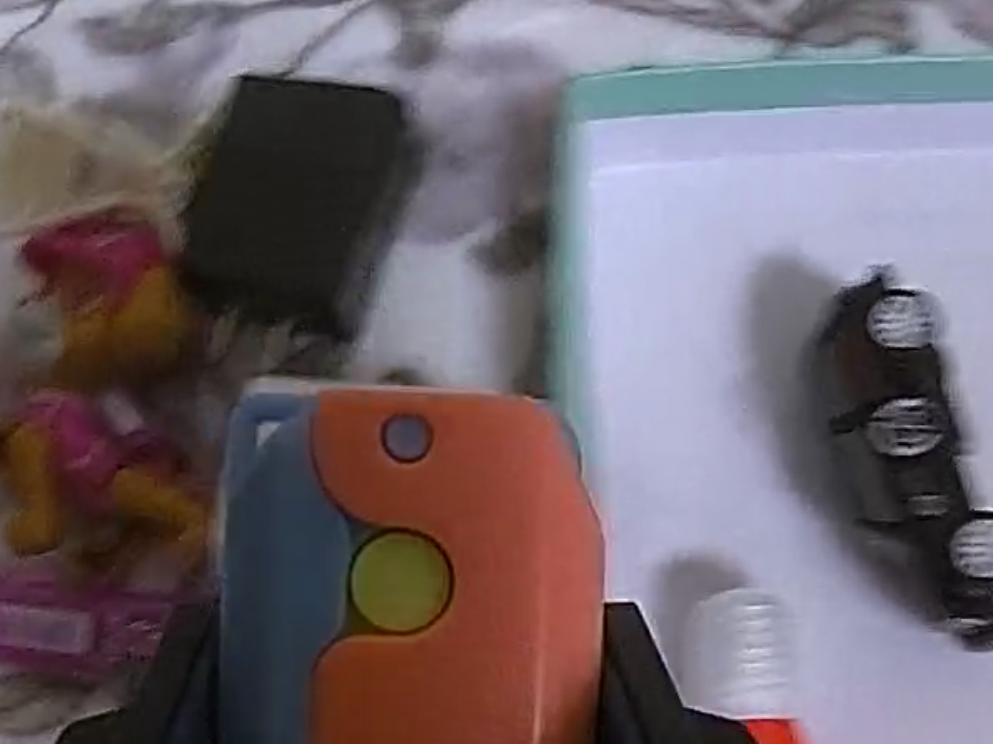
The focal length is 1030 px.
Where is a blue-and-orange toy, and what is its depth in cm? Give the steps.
Location: (406, 558)
Opposite edges: (218, 694), (595, 709)
Apparent span = sqrt((595 - 218)^2 + (709 - 694)^2) = 377 px
Real span ≈ 3.9 cm
Distance = focal length * real span / apparent span = 1030 * 3.9 / 377 = 10.7 cm
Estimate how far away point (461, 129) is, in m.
0.244
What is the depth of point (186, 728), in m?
0.095
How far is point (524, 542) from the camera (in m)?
0.099
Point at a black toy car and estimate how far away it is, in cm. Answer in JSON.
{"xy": [878, 377], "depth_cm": 16.6}
